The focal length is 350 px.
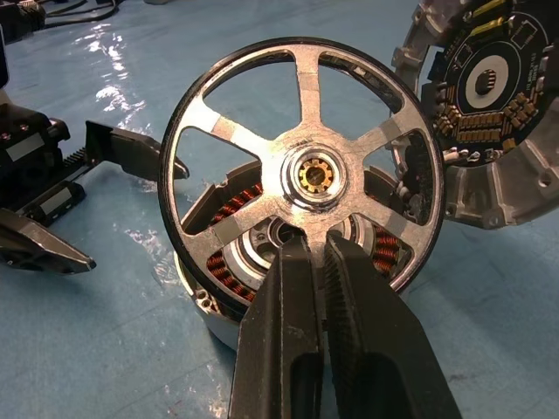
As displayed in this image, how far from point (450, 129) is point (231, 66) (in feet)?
0.274

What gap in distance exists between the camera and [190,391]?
5.06 inches

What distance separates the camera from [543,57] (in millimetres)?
94

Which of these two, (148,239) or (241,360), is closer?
(241,360)

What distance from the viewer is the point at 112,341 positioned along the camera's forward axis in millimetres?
148

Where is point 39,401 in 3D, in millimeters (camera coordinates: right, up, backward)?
(-93, -76, -134)

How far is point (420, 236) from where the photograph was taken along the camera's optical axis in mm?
101

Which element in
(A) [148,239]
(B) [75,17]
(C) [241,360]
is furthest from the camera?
(B) [75,17]

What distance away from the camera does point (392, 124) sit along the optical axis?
0.103 m

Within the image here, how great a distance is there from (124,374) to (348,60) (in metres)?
0.142

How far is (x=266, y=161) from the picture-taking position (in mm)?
97

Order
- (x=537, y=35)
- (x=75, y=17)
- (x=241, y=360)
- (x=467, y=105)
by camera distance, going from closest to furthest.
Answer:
(x=241, y=360), (x=537, y=35), (x=467, y=105), (x=75, y=17)

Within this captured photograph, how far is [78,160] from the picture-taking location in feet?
0.713

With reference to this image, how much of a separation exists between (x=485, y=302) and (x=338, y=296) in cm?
9.8

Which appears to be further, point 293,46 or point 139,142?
point 139,142

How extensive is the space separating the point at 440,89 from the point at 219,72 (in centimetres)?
8.9

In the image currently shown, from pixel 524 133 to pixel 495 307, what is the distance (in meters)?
0.073

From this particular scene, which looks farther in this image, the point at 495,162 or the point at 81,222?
the point at 81,222

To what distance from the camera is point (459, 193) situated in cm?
11.7

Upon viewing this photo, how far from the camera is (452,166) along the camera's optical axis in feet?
0.402

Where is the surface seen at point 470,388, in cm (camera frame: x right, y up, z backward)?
(6.6, -6.1, -11.6)

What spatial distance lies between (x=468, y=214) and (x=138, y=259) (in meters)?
0.153

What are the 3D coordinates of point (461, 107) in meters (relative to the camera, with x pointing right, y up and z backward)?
(0.066, 0.036, -0.123)
